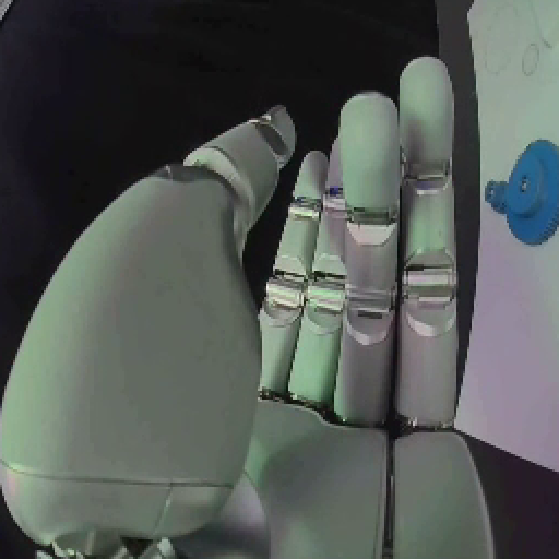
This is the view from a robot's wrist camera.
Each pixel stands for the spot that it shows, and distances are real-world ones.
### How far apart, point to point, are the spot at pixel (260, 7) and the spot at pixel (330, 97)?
around 290 mm

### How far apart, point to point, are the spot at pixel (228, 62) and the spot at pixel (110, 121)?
around 348 mm

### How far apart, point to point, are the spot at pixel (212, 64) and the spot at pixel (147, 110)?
around 200 mm

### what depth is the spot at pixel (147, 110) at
around 661 mm

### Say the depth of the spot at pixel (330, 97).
around 659 mm

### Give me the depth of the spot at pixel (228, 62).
around 662 mm

